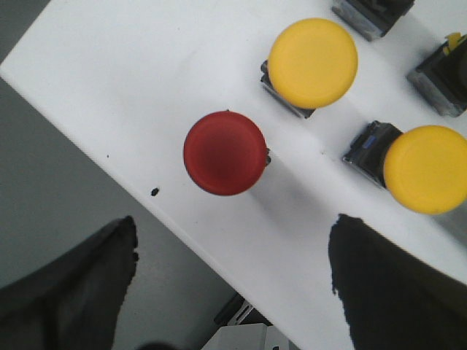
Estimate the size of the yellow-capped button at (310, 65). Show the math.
Actual size ~ 3.8 cm
Edges: (280, 95), (345, 31)
Size in the image = sqrt((345 - 280)**2 + (95 - 31)**2) = 91 px
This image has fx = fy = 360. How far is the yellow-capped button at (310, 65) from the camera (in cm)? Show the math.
Depth = focal length * actual size / size in the image = 360 * 3.8 / 91 = 15.0 cm
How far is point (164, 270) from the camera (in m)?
1.082
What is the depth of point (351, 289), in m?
0.106
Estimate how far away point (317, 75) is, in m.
0.154
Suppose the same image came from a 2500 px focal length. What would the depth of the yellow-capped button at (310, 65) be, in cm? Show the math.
Depth = focal length * actual size / size in the image = 2500 * 3.8 / 91 = 104.4 cm
